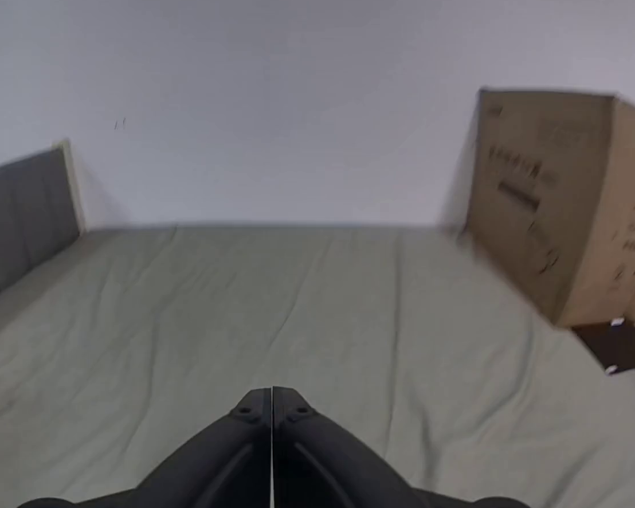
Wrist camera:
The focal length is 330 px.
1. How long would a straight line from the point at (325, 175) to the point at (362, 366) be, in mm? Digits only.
713
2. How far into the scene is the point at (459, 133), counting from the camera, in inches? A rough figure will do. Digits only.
40
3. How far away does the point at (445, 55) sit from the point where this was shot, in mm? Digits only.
895
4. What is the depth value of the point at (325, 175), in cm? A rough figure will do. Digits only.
107
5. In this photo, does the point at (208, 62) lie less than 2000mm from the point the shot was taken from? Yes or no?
Yes
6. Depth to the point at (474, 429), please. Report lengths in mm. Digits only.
393
